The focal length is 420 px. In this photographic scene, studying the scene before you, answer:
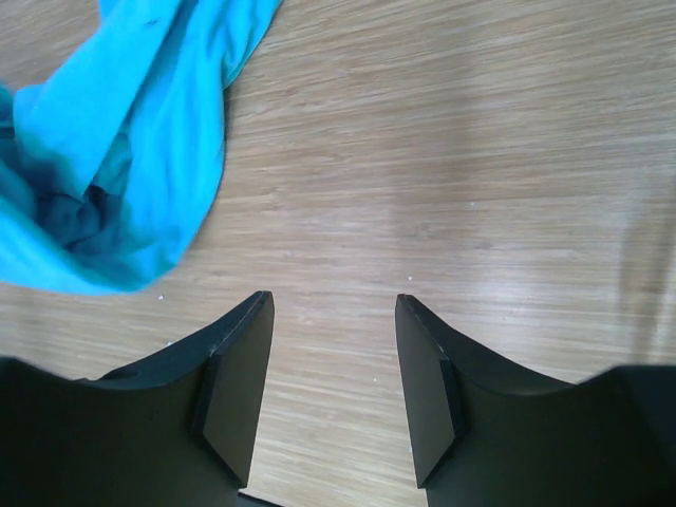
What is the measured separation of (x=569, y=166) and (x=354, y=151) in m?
0.12

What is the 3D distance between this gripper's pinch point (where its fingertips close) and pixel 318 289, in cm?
14.4

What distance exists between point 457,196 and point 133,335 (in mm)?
335

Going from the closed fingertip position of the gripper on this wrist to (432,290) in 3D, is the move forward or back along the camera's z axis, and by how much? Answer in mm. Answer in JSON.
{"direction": "forward", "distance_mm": 106}

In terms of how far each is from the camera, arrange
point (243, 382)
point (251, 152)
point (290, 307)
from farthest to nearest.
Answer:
point (290, 307) → point (251, 152) → point (243, 382)

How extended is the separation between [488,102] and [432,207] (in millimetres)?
63

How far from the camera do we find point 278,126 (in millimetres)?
272

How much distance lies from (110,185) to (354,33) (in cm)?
21.1

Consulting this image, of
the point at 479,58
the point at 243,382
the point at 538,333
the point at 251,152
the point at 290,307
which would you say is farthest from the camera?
the point at 290,307

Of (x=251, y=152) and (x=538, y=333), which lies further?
(x=251, y=152)

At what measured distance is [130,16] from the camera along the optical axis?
23.9cm

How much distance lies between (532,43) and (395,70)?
70mm

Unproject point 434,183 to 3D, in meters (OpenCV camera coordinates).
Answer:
(0.055, -0.040, 0.238)

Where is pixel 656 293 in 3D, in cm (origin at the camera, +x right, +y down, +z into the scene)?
(15.8, 2.0, 20.4)

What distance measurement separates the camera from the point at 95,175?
0.983 feet

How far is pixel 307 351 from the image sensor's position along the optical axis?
0.31m

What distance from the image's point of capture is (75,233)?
0.32 metres

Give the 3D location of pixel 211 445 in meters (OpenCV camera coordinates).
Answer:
(-0.025, 0.037, 0.079)

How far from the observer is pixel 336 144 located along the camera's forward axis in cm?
25.8

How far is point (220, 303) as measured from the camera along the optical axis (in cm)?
33.8

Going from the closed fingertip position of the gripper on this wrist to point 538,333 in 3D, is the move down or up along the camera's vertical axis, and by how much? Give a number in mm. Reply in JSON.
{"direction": "down", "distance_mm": 28}

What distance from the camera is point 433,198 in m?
0.24

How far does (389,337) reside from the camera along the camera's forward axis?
278 mm

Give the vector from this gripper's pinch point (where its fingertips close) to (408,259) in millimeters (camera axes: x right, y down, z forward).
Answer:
(45, -14, 108)

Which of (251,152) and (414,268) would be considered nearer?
(414,268)

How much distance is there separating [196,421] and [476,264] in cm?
19.9
